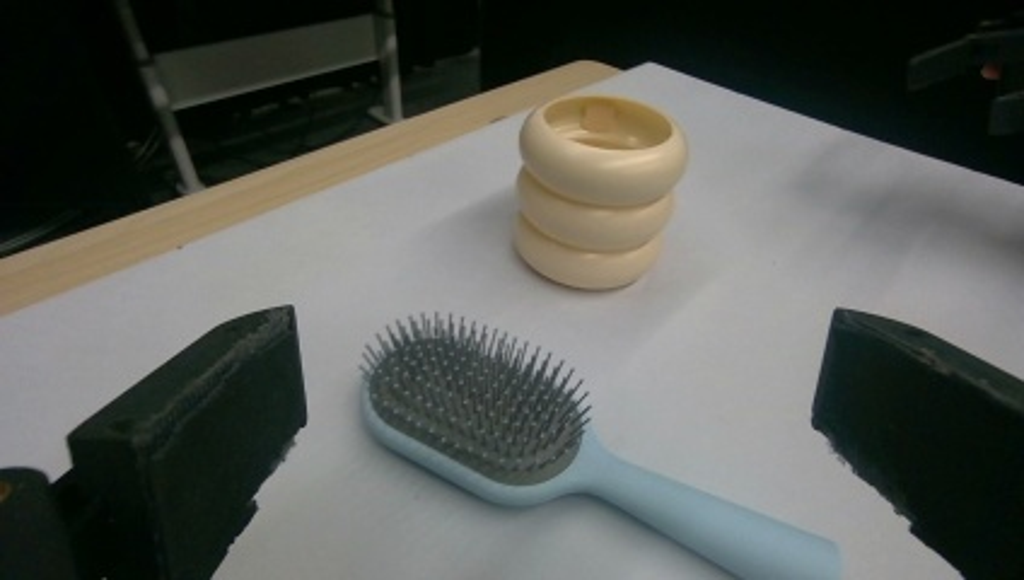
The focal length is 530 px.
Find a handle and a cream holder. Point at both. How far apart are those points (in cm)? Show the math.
Handle: at (754, 547), depth ≈ 21.1 cm
Cream holder: at (588, 175), depth ≈ 29.1 cm
Gap across the image ≈ 17.7 cm
Depth gap = 29.1 − 21.1 = 8.0 cm
Distance = √(gap across the image² + depth gap²) = √(17.7² + 8.0²) = 19.4 cm
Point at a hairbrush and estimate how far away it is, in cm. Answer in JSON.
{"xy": [474, 404], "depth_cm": 24.7}
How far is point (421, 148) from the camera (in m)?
0.525
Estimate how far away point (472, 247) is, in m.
0.376
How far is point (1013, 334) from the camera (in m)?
0.349
